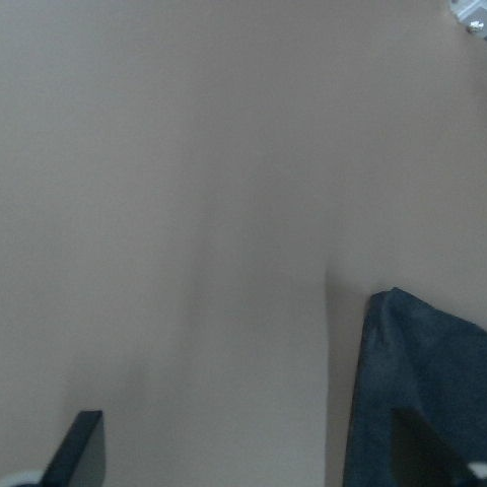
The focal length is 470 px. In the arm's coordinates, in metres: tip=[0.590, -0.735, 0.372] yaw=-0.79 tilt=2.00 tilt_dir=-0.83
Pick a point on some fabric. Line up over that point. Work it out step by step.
Fabric: at (427, 360)
Spot straight below the gripper: (247, 413)
Error right in the picture: about 0.136 m
Error up in the picture: about 0.015 m
Picture right, in the arm's axes = (cos(yaw), sin(yaw)) = (cos(-0.79), sin(-0.79)) = (0.704, -0.710)
Picture up, in the arm's axes = (-sin(yaw), cos(yaw)) = (0.710, 0.704)
Move = error right * picture right + error up * picture up = 0.136 * (0.704, -0.710) + 0.015 * (0.710, 0.704) = (0.106, -0.086) m
Target = tip + move = (0.590, -0.735) + (0.106, -0.086) = (0.696, -0.821) m
Distance to move = sqrt(0.106^2 + (-0.086)^2) = 0.136 m
Lined up to begin with (within 0.02 m)? 0.136 >= 0.02, so no
